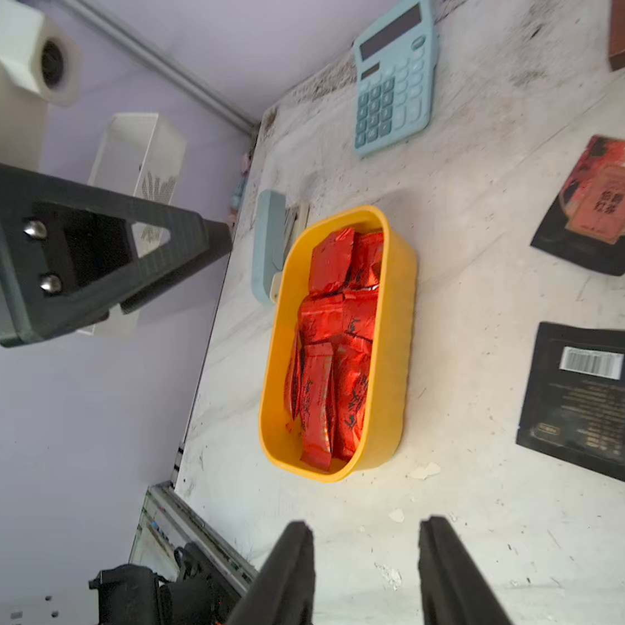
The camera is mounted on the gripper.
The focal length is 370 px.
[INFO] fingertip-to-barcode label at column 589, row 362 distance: 22.7 cm
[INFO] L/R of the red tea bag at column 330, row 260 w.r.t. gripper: Left
